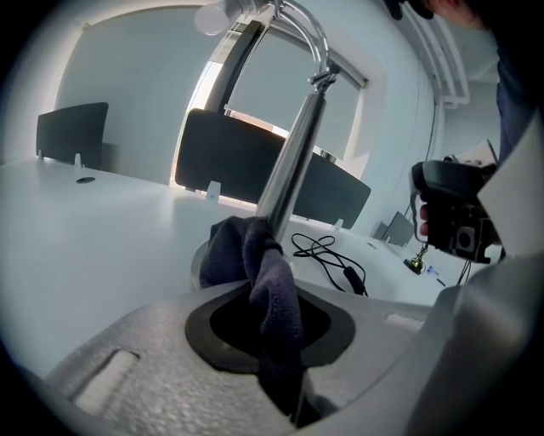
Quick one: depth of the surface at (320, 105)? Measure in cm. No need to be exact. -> 9
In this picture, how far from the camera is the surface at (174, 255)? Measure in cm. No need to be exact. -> 16
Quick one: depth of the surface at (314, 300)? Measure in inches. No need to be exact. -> 3
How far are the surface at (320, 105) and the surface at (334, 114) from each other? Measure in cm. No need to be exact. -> 74
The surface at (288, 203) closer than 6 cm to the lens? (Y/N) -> N.
